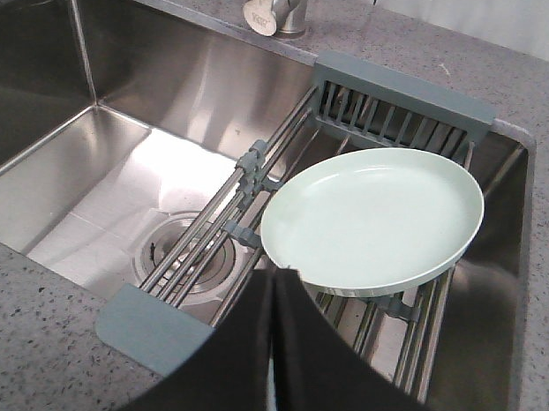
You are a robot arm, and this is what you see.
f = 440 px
How far does the drain seen at (160,247) sit from the spot at (238,334)? Report lengths in centimetres. Round it. Reply in plain English. 47 cm
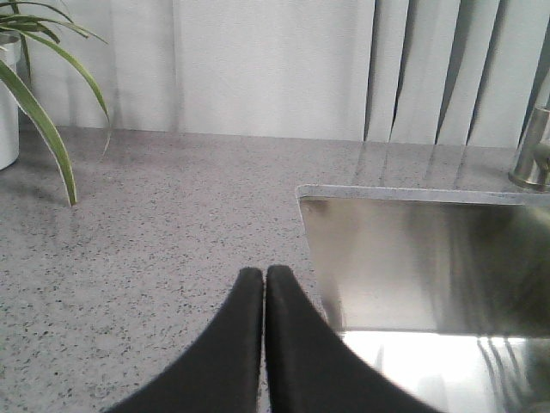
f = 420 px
How far does the spot at (445,21) sit from the spot at (484,182)? Report lengths in centimetres. Round it. Reply in plain English. 23 cm
